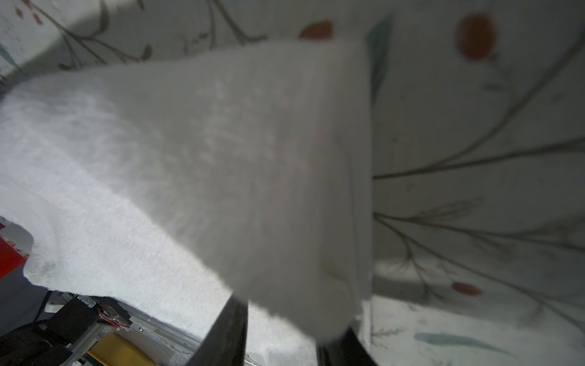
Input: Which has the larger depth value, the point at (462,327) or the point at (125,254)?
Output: The point at (125,254).
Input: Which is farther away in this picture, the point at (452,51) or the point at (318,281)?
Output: The point at (318,281).
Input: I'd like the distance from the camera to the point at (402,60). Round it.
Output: Roughly 4 cm.
